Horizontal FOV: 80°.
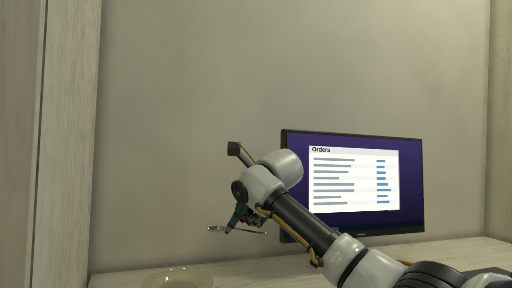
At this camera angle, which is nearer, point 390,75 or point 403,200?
point 403,200

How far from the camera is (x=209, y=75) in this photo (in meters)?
0.978

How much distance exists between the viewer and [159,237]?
3.020ft

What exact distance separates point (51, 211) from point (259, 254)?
73.3cm

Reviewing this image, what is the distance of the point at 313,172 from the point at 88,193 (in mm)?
611

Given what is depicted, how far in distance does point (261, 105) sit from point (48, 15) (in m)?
0.725

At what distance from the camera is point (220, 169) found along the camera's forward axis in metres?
0.991

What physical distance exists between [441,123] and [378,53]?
451mm

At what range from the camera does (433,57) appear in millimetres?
1348

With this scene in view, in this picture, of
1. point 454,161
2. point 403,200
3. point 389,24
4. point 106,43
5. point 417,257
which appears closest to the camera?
point 106,43

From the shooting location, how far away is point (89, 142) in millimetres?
767

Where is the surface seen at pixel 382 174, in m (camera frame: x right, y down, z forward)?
(0.406, 0.098, 0.982)

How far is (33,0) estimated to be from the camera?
1.140 feet

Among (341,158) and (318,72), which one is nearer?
(341,158)

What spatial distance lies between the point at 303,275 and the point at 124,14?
0.922 metres

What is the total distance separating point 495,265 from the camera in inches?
41.59

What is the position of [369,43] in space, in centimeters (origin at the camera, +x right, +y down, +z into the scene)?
(45.1, -39.9, 121.7)

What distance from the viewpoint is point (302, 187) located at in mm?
870

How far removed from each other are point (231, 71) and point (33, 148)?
2.365 ft

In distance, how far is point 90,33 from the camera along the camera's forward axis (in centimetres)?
69.6

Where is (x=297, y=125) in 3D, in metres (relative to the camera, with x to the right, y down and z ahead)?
(0.149, -0.066, 1.096)

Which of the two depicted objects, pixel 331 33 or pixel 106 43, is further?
pixel 331 33

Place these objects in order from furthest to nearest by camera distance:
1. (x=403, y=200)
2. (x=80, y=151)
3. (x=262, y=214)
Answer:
1. (x=403, y=200)
2. (x=80, y=151)
3. (x=262, y=214)
